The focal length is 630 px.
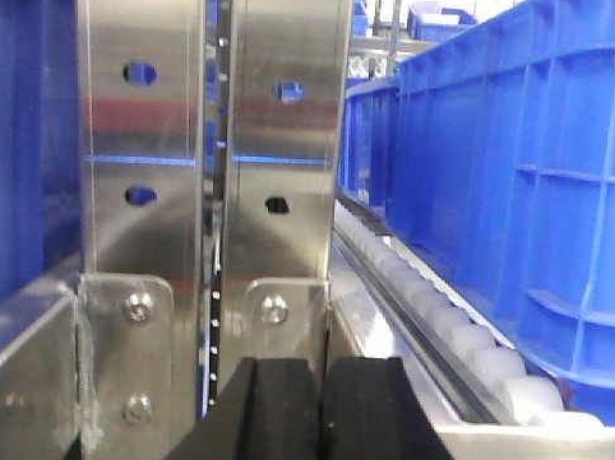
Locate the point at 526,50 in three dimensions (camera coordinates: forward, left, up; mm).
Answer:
(286, -99, 82)

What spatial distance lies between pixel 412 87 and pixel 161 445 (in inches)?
13.40

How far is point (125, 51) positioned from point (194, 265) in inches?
3.31

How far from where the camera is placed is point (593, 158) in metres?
0.242

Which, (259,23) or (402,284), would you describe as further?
(402,284)

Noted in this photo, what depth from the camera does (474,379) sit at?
34.9cm

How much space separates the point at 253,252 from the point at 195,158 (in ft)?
0.146

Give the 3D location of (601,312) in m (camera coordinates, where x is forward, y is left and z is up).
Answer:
(0.248, -0.115, -0.032)

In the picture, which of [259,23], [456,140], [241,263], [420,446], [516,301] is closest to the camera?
[420,446]

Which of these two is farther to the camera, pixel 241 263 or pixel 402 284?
pixel 402 284

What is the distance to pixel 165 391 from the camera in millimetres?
274

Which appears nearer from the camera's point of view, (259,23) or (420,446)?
(420,446)

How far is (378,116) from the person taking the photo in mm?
610

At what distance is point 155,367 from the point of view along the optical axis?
0.266 m

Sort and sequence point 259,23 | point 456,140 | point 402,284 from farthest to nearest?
point 402,284 > point 456,140 > point 259,23

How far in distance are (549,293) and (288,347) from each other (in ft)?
0.369

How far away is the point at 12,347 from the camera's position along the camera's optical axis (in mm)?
241

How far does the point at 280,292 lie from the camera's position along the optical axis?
274 mm

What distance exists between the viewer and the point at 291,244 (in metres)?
0.273

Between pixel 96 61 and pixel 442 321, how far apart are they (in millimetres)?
312

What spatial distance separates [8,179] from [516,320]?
23.8 centimetres

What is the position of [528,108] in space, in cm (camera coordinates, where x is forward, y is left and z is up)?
(28.2, -9.9, 5.4)

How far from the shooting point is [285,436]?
8.9cm
